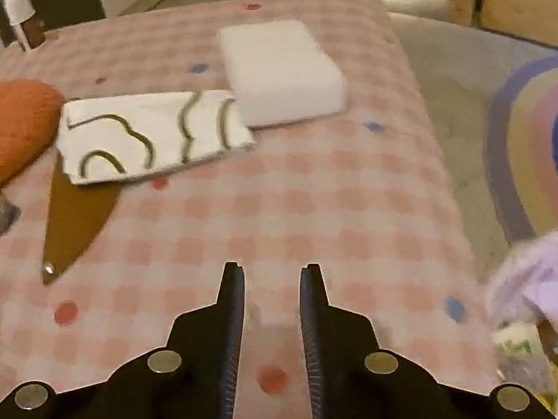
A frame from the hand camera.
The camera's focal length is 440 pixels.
Q1. The arm sets a ruler down so it separates the spray bottle at (19, 15) from the white foam block at (283, 74). Which side of the ruler is the white foam block at (283, 74) on in the image, right or left?
A: right B: left
A1. A: right

Q2. Suppose a fan blew on the spray bottle at (19, 15) from the side that faces the centre of the picture. Which way would it get pushed, left or right?
A: left B: right
A2. A: left

Q3. Compared with the white foam block at (283, 74), does the spray bottle at (19, 15) need the focus ring turned more toward minimum focus?
A: no B: yes
A3. A: no

Q4. If a sonar at the camera pinged, whose echo would come back first, the white foam block at (283, 74) or the spray bottle at (19, 15)?
A: the white foam block B: the spray bottle
A4. A: the white foam block

